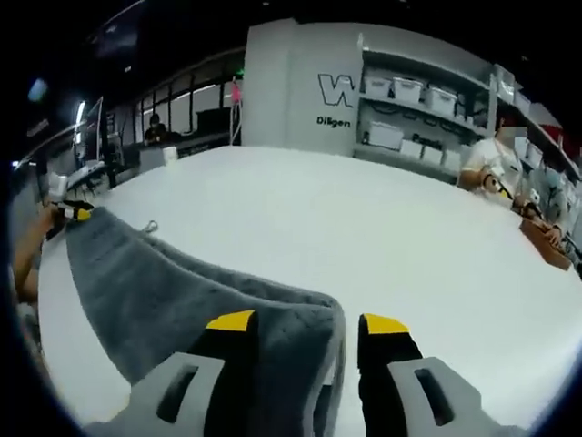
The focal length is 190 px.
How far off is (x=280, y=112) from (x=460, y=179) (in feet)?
7.595

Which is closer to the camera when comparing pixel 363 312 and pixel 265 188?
pixel 363 312

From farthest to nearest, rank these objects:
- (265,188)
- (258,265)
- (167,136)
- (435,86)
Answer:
(167,136) > (435,86) > (265,188) > (258,265)

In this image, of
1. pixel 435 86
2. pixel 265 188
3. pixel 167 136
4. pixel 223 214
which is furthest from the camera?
pixel 167 136

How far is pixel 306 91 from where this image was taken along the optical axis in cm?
215.6

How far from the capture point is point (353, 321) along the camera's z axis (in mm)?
175

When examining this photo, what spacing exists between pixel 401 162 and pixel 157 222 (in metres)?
2.541

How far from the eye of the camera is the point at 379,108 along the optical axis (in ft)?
6.439

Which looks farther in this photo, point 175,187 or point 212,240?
point 175,187

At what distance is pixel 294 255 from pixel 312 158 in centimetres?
63.0

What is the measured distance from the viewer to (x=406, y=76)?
1.588m

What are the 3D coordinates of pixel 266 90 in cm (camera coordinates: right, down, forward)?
(-47.6, -190.7, 218.2)

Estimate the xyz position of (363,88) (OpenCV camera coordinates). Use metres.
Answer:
(0.778, -1.717, 1.857)

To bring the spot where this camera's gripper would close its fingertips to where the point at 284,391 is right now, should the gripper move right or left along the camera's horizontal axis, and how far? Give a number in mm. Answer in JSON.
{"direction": "left", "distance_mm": 24}

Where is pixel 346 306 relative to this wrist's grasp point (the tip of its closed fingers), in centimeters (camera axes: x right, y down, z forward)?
(3.9, 3.1, 6.4)

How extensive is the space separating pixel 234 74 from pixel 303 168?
3619mm

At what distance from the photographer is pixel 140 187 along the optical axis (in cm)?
48.9

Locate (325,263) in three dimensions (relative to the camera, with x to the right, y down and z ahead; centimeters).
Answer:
(3.2, 4.9, 25.1)

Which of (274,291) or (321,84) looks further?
(321,84)

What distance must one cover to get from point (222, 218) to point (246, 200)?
82 millimetres

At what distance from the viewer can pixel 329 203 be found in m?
0.411

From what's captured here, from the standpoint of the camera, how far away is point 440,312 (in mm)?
173

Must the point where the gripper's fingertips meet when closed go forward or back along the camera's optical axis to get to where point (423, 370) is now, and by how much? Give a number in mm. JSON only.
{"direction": "back", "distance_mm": 73}

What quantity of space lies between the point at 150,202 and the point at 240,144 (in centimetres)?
264.7

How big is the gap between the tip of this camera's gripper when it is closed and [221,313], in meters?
0.101

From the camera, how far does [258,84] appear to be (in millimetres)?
2148

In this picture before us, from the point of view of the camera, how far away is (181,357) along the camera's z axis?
0.197 feet
